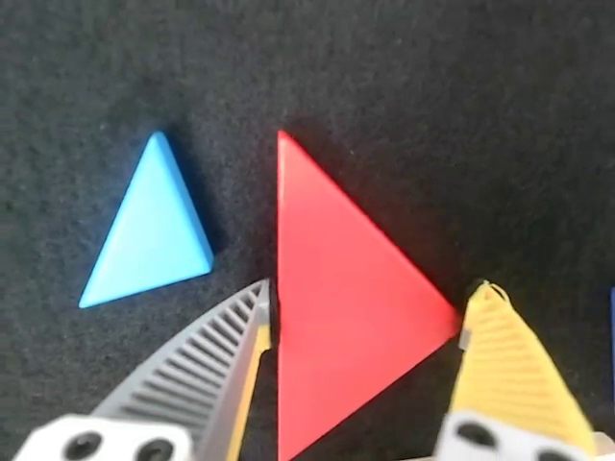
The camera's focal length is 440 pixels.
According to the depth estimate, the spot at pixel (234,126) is 102 millimeters from the camera.
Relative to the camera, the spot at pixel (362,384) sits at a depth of 114 millimeters.
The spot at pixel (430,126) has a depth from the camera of 103 millimeters.
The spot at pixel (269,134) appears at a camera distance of 103 millimeters.
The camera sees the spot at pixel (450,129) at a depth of 103 millimeters.
